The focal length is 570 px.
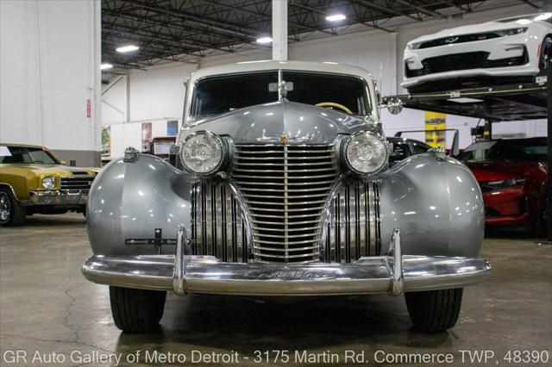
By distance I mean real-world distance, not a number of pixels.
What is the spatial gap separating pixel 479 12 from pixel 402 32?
3.04 metres

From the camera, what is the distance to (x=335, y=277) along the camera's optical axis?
2.60 m

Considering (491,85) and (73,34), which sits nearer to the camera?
(491,85)

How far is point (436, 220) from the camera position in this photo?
293 cm

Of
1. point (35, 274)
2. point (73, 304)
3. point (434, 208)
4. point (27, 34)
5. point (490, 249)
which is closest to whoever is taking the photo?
point (434, 208)

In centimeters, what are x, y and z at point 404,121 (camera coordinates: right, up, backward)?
(482, 234, -2147)

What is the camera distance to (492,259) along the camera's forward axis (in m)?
6.13

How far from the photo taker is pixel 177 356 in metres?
2.97

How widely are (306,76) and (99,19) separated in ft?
37.8

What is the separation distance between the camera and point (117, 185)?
305cm

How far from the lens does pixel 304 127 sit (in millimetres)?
3074

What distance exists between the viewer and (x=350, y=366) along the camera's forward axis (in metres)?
2.84

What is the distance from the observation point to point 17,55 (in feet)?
41.1

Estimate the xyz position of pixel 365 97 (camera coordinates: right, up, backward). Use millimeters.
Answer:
(670, 645, -4316)

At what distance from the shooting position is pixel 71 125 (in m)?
13.6

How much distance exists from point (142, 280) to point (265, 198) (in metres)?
0.74

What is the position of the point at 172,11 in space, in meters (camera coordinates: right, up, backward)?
(-3.71, 6.14, -20.50)

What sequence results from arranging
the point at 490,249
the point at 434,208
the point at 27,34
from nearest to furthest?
the point at 434,208, the point at 490,249, the point at 27,34

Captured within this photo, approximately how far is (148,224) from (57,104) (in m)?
11.4

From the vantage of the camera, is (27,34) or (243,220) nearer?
(243,220)

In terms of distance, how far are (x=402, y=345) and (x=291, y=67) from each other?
2.11 meters

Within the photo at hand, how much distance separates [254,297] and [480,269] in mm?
1136
